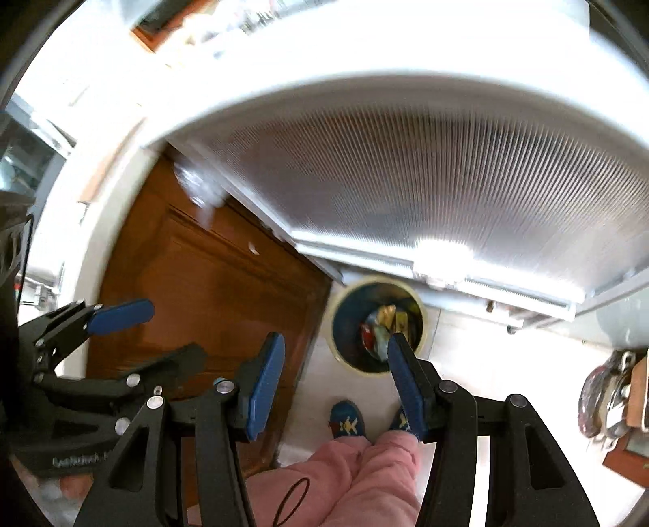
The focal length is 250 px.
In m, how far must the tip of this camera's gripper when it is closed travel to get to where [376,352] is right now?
0.563

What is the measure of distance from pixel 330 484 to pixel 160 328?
1.402ft

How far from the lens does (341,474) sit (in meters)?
0.404

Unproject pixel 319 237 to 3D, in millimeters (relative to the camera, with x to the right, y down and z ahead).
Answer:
(-24, -65, 395)

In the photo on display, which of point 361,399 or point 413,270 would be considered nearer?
point 413,270

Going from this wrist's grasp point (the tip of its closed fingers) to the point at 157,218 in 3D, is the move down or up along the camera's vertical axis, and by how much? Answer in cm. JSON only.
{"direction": "up", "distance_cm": 11.7}

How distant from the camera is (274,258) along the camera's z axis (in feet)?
1.712

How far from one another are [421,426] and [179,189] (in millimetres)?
372

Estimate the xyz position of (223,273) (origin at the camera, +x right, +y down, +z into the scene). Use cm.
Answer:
(-19.5, -0.8, 40.8)

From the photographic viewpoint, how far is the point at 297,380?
75.1 centimetres

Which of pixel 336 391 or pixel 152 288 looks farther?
pixel 336 391

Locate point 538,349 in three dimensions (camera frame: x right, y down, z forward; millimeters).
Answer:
(613, 214, 535)

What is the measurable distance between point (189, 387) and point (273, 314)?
0.854ft

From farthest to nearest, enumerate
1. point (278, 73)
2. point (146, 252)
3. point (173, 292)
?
1. point (173, 292)
2. point (146, 252)
3. point (278, 73)

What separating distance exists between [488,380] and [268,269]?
2.186ft

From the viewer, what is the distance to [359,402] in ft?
2.264

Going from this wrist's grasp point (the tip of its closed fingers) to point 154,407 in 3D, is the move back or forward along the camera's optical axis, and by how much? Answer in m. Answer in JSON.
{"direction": "back", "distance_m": 0.076}

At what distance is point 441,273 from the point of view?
1.028 ft

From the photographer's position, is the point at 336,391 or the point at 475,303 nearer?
the point at 475,303

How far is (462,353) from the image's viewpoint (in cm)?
62.9

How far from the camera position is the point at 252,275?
47.7cm

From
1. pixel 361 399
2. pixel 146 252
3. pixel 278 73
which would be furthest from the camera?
pixel 361 399

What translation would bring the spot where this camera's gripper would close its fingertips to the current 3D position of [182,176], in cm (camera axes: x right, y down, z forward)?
(-20.9, -17.5, 14.5)

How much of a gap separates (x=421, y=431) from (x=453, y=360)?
0.682 metres

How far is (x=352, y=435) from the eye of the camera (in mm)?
606

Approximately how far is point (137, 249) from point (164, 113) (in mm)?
177

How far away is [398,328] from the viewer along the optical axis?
63.9 cm
